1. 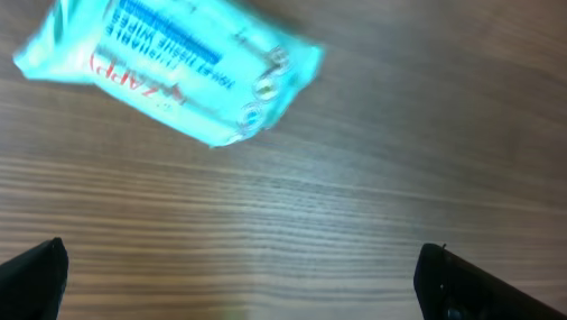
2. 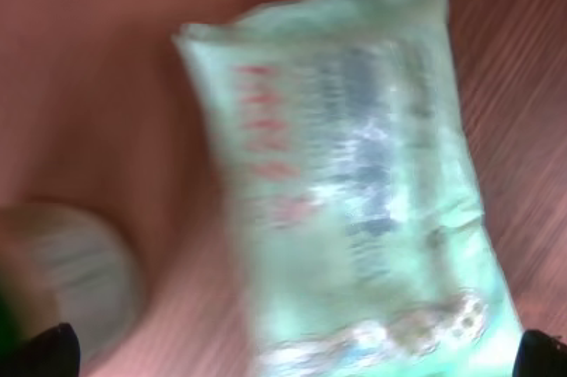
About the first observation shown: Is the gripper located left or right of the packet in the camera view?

right

